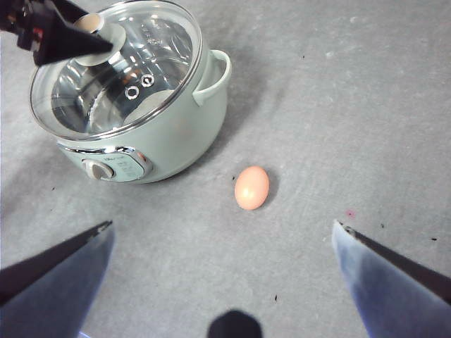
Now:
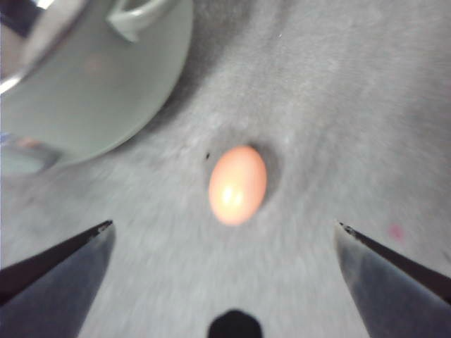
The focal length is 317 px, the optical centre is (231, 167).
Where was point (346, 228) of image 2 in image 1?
on the gripper
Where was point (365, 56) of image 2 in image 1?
[324, 120]
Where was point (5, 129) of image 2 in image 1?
[135, 145]
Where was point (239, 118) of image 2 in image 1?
[253, 156]
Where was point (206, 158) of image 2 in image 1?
[232, 179]
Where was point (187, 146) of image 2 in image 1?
[220, 173]
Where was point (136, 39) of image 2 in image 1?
[202, 104]
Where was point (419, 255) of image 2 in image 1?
[365, 225]
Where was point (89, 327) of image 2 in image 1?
[153, 287]
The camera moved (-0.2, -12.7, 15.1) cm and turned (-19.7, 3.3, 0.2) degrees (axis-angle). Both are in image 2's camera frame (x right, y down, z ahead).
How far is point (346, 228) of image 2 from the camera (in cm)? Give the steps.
Same point in image 1: it moves with the camera, so can't triangulate
Depth by eye ≈ 12.6 cm
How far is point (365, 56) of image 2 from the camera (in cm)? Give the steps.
Same point in image 1: (324, 120)
Lens distortion: small
With the camera's turn undone = (324, 120) rotated by (19.7, -3.3, -0.2) degrees = (314, -1)
Disparity in y = -1 - 56 = -57 px
Pixels from centre = -1 - 167 = -168 px
Depth = (focal length * move down - pixels from centre * move ahead) / disparity = (317 * (-12.7) - (-168) * 15.1) / (-57) = (-4025.9 - (-2536.8)) / (-57) = -1489.1 / (-57) = 26.1 cm
